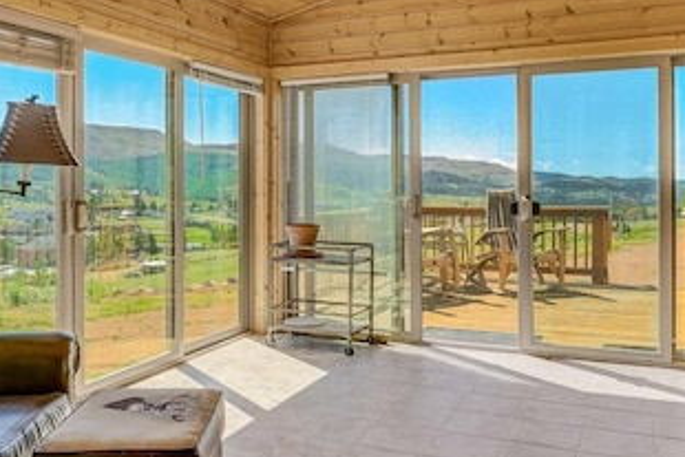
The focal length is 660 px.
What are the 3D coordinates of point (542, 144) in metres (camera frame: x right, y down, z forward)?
(1.40, -0.59, 4.54)

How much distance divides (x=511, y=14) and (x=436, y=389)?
2.55 metres

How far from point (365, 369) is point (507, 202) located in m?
1.54

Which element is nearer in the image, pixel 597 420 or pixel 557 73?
pixel 597 420

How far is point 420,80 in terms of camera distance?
4859 millimetres

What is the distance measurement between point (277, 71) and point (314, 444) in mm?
3115

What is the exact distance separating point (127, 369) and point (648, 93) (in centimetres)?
376

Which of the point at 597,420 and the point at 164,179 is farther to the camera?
the point at 164,179

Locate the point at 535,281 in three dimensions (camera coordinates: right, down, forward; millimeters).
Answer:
(1365, 363, 4659)

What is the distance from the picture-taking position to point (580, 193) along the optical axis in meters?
4.48

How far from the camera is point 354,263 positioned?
4.89 meters

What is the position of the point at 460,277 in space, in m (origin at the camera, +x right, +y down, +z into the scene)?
(0.88, 0.35, 4.94)

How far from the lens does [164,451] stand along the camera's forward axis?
189 centimetres

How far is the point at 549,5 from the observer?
14.2 feet

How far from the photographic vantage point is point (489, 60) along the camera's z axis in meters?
4.52

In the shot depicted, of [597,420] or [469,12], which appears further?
[469,12]

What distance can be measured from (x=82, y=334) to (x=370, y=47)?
2809mm

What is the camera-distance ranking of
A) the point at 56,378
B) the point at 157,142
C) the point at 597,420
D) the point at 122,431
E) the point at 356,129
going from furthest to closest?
1. the point at 356,129
2. the point at 157,142
3. the point at 597,420
4. the point at 56,378
5. the point at 122,431

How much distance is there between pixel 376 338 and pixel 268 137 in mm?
1800

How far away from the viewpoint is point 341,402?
12.0ft

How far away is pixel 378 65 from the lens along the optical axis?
4.87 metres

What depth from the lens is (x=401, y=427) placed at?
10.8ft

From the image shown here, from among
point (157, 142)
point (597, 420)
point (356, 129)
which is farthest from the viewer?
point (356, 129)
